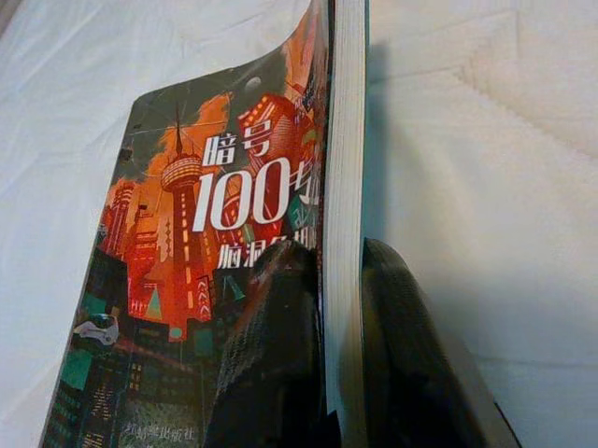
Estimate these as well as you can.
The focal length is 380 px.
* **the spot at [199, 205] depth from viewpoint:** 149 mm
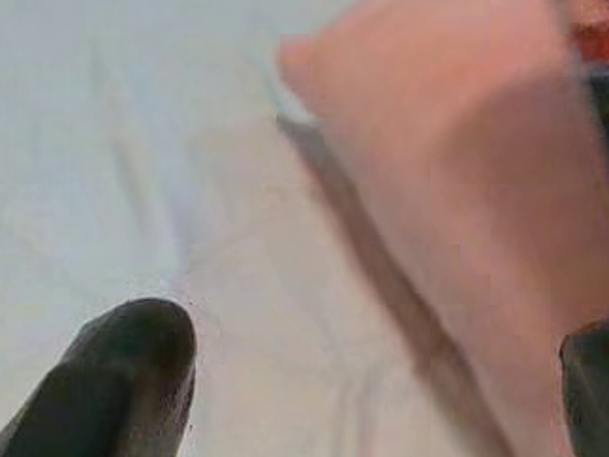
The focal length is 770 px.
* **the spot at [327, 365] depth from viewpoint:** 322 mm
